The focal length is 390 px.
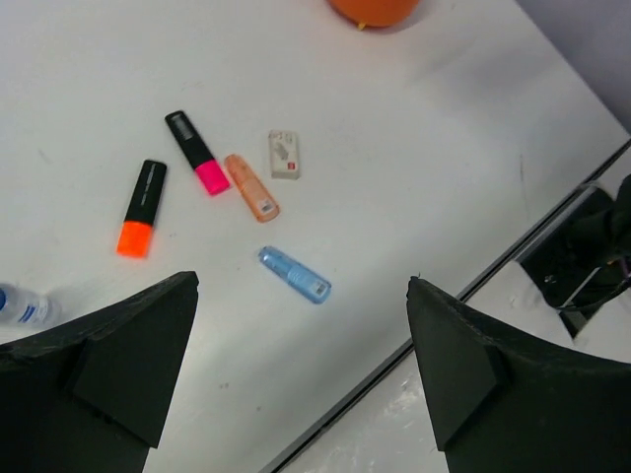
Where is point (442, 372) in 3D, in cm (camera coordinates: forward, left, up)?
(10.7, -3.5, -3.7)

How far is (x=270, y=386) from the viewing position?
1.250 feet

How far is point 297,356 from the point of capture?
1.296 feet

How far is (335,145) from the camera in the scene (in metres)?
0.48

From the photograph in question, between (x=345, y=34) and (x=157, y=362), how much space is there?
1.740ft

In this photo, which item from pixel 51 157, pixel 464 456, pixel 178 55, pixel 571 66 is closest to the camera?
pixel 464 456

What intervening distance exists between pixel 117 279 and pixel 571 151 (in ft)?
2.07

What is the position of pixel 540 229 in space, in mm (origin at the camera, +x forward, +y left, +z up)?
(515, -302, 15)

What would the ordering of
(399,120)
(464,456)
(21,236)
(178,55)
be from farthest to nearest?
(399,120) → (178,55) → (21,236) → (464,456)

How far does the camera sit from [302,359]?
15.57 inches

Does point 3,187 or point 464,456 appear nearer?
point 464,456

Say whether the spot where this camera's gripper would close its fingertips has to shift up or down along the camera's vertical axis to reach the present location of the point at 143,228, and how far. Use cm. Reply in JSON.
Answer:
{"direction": "up", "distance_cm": 2.9}

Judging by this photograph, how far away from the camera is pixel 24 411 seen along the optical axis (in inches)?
2.48

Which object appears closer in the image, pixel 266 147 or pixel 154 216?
pixel 154 216

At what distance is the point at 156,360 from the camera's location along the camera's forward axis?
11.4 centimetres

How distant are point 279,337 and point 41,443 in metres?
0.33

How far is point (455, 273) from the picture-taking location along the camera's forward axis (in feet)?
1.53

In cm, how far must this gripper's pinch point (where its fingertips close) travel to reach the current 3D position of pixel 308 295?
26.1

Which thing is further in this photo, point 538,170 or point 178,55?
point 538,170

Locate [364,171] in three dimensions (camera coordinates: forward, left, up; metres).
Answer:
(0.475, -0.060, 0.083)

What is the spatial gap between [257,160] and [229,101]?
0.08 meters

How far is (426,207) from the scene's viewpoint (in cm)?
48.2

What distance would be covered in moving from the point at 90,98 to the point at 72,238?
160mm

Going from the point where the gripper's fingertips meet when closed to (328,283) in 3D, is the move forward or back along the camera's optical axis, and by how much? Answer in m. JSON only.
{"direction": "forward", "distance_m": 0.268}

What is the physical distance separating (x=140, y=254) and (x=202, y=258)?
0.06 m

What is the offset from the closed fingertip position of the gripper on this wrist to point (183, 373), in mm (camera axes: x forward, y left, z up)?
(216, 119, -110)

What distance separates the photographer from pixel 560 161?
560 millimetres
